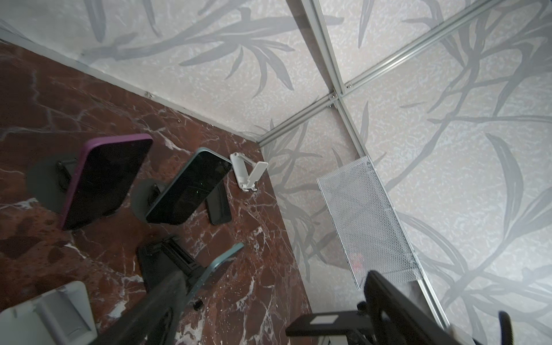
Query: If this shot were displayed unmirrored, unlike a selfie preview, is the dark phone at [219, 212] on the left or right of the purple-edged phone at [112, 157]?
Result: Right.
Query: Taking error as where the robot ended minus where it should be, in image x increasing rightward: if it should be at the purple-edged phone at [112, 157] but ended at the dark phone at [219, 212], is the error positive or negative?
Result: Positive.
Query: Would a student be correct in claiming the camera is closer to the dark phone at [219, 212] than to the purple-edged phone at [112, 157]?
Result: No.
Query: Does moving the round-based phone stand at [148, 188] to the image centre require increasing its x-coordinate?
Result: Yes.
